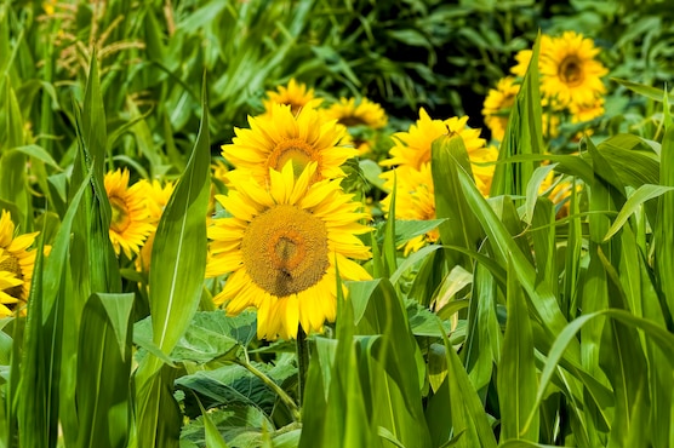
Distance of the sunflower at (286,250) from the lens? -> about 1.86m
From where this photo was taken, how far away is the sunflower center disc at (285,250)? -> about 1.87m
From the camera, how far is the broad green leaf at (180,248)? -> about 1.90m
